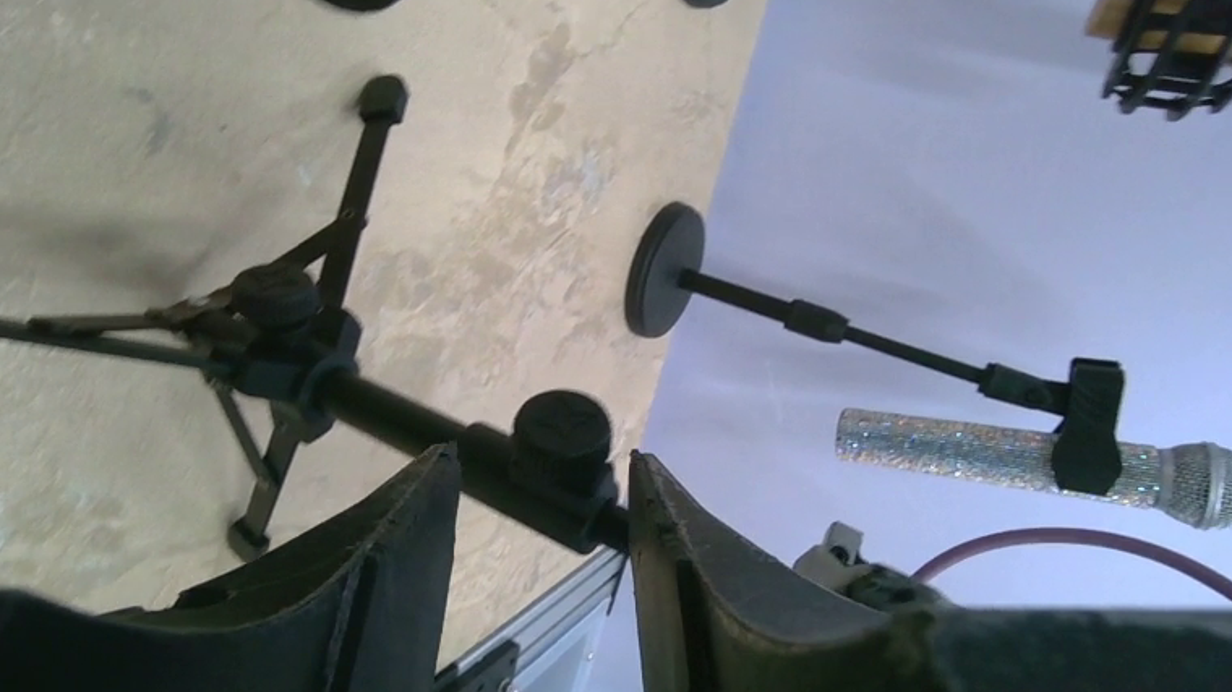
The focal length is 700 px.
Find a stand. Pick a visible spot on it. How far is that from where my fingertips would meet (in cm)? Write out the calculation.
Where the fingertips would meet: pixel (543, 462), depth ~ 14.8 cm
Stand: pixel (668, 277), depth ~ 54.4 cm
Ahead = object depth - fingertip depth = 54.4 - 14.8 = 39.6 cm
Right of the fingertips ~ 7.6 cm
Down from the fingertips ~ -7.9 cm
Total distance = sqrt(ahead**2 + right**2 + down**2) = sqrt(39.6**2 + 7.6**2 + (-7.9)**2) = 41.1 cm
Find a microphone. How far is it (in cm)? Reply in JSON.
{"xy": [1193, 480], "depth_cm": 39.6}
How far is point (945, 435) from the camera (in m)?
0.470
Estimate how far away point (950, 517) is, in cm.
57.0
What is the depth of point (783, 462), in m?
0.631
